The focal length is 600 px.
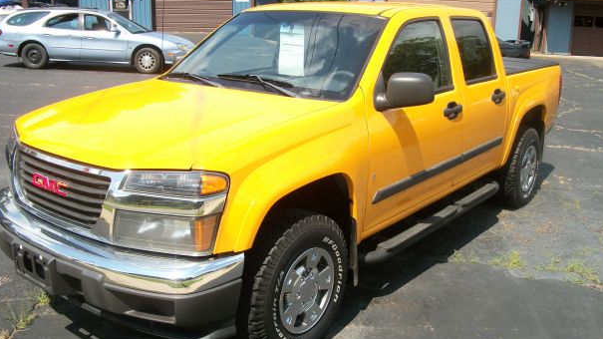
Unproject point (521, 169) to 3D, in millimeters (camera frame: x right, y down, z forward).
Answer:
(2130, 5, 5844)

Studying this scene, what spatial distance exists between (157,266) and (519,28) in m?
29.1

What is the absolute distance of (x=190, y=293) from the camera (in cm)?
263

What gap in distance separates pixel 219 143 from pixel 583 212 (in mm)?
4425

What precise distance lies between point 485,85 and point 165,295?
3294 mm

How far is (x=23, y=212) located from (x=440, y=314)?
2.57m

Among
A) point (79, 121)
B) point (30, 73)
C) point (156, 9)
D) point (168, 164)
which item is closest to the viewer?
point (168, 164)

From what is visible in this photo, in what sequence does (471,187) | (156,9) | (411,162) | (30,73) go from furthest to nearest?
1. (156,9)
2. (30,73)
3. (471,187)
4. (411,162)

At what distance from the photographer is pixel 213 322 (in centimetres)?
278

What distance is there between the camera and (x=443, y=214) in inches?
175

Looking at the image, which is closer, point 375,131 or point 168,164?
point 168,164

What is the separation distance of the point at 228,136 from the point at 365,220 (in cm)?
113

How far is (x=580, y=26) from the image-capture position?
98.8 ft

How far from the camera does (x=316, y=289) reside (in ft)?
11.0

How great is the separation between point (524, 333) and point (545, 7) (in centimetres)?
3021

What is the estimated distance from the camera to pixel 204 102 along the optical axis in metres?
3.55

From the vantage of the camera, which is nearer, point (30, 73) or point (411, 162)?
point (411, 162)

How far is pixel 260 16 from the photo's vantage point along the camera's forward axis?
14.9 ft

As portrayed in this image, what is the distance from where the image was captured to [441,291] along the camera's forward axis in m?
4.20

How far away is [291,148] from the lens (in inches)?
121

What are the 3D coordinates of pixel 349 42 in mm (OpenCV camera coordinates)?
(309, -821, 3898)

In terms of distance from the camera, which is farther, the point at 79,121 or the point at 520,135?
the point at 520,135

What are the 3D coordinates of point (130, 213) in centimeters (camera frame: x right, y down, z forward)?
(-78, 20, 274)
